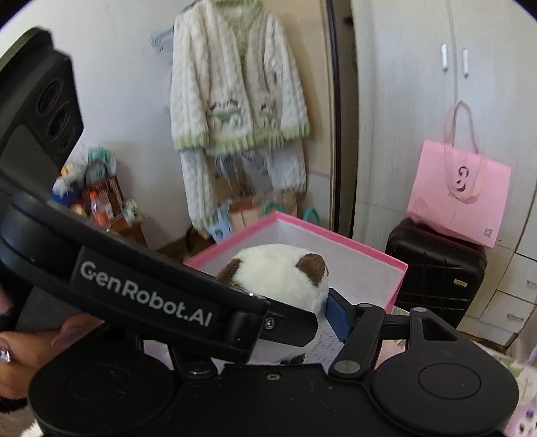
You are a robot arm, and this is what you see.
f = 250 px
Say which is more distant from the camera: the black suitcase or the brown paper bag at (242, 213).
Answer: The brown paper bag
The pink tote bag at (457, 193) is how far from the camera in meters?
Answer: About 0.585 m
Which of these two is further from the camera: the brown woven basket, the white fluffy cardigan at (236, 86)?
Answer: The brown woven basket
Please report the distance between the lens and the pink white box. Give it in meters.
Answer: About 0.301 m
